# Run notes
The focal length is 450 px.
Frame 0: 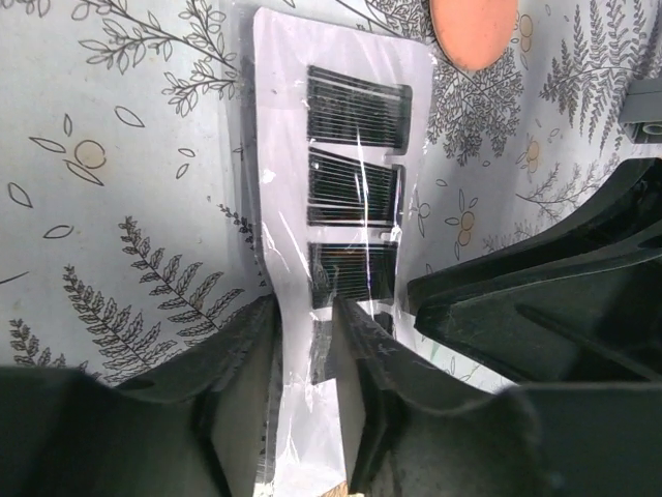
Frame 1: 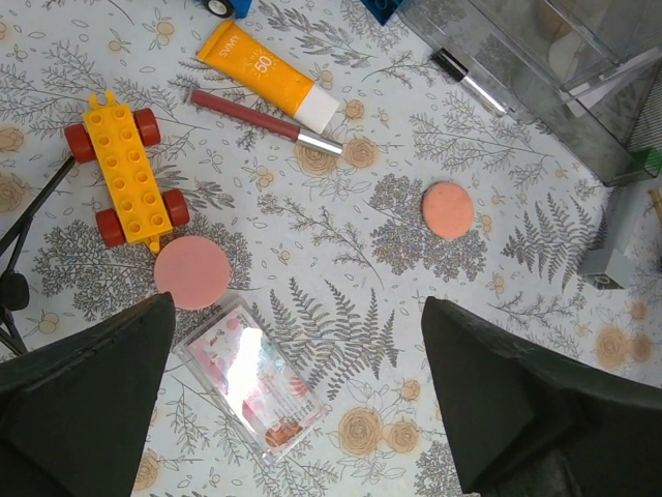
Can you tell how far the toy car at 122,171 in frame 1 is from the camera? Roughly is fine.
0.30 m.
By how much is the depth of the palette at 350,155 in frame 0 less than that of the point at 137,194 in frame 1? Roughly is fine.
0.14 m.
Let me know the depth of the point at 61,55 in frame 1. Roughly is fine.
0.32 m.
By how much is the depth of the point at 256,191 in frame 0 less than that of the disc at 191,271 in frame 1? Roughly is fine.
0.18 m.
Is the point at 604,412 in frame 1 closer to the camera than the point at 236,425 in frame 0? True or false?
True.
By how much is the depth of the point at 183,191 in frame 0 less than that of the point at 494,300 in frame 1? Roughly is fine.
0.30 m.
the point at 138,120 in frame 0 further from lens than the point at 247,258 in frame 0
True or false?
False.
